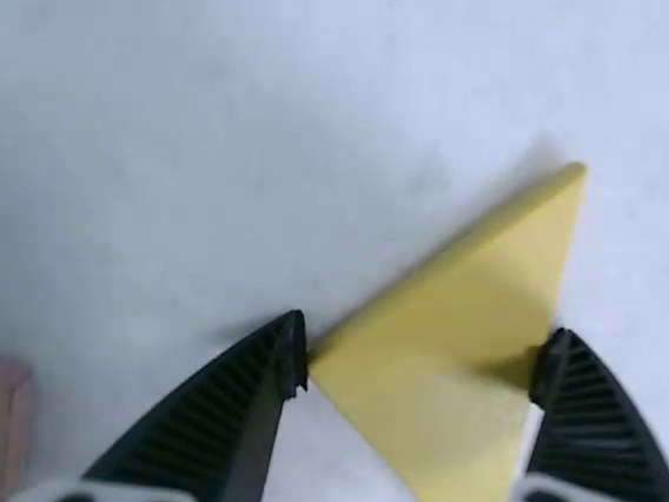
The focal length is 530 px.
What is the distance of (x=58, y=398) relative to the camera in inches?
4.89

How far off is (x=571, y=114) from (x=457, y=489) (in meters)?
0.089

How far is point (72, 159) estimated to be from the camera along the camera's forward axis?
0.349 ft

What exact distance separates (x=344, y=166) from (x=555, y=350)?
0.187 ft

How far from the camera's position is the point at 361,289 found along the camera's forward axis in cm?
11.3

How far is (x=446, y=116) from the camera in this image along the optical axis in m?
0.101

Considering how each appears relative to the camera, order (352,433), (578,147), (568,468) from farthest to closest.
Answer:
(352,433), (578,147), (568,468)

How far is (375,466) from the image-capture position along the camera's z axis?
0.128 m

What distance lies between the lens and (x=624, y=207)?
0.105 metres

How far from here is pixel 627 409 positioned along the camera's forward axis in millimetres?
92

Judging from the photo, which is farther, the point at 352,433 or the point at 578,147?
the point at 352,433

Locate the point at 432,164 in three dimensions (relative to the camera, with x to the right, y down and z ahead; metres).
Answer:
(0.019, -0.017, 0.104)

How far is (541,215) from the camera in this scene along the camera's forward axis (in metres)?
0.105

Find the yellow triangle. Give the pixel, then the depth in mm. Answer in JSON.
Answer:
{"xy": [450, 368], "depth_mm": 117}

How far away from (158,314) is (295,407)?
0.038 meters

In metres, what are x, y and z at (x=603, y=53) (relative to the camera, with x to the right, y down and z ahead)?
(0.048, -0.035, 0.097)

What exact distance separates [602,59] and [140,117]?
0.284 feet

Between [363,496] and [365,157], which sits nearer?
[365,157]
